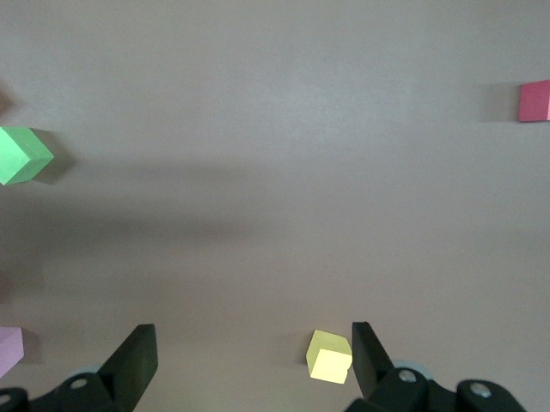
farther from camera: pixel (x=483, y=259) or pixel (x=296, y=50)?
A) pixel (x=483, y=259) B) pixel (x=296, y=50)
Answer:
A
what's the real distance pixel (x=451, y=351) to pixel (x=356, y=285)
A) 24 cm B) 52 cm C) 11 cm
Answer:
A
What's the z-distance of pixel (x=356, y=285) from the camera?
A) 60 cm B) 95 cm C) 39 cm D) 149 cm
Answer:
A
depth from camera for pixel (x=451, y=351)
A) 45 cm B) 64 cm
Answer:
B
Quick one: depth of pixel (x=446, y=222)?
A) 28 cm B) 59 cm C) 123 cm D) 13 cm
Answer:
B
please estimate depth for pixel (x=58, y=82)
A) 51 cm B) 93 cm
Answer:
A
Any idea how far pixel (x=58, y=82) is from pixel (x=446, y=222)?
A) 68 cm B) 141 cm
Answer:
A
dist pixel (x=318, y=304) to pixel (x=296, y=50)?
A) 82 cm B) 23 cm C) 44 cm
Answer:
C
